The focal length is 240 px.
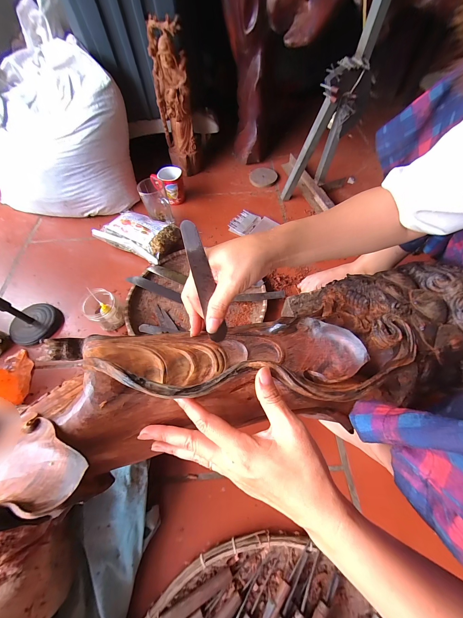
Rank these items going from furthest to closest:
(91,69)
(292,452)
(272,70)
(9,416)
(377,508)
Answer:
(272,70) > (91,69) > (377,508) > (9,416) > (292,452)

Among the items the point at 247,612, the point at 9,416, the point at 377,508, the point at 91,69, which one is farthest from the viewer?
the point at 91,69

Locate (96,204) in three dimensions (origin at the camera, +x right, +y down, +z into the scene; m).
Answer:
(-0.434, -0.336, 0.756)

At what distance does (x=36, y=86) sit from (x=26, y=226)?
410 mm

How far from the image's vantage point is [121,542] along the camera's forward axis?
0.350 meters

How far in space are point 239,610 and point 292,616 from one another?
0.071 m

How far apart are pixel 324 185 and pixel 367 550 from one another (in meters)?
0.862

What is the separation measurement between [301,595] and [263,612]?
5.8cm

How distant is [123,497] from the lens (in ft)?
1.171

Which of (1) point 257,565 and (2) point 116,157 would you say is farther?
(2) point 116,157

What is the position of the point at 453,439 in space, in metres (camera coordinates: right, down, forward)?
(0.120, 0.070, 0.129)

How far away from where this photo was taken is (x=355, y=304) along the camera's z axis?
0.325 metres

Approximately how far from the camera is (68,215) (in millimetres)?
790

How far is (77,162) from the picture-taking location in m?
0.678

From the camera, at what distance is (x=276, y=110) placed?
107.8cm

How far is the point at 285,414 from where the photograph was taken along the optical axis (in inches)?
8.17

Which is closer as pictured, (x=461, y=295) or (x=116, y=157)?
(x=461, y=295)

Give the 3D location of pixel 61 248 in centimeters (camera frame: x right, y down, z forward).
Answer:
(-52.4, -18.6, 72.9)

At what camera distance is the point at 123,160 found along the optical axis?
74.9cm

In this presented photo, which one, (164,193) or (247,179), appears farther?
(247,179)

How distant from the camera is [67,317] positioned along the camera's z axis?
609mm

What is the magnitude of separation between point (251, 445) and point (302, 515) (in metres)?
0.060

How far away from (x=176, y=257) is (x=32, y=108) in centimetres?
62.3
